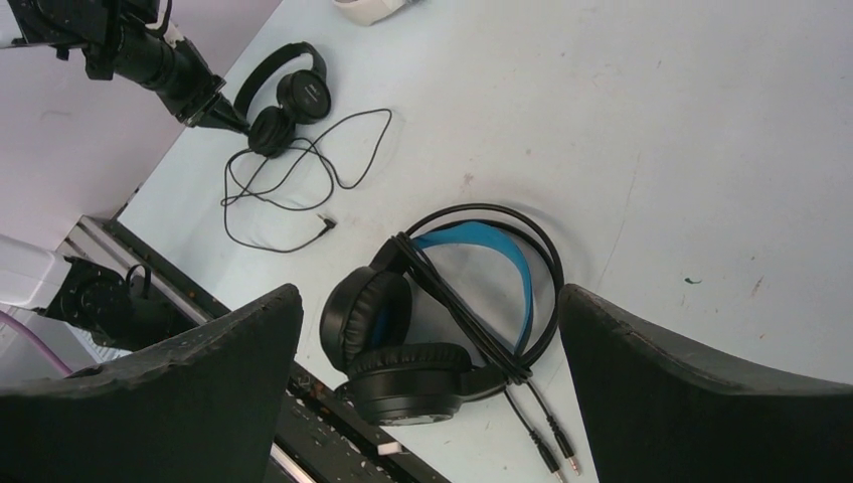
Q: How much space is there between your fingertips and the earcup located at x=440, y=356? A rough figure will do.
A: 20 centimetres
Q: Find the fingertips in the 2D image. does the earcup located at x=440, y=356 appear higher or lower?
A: lower
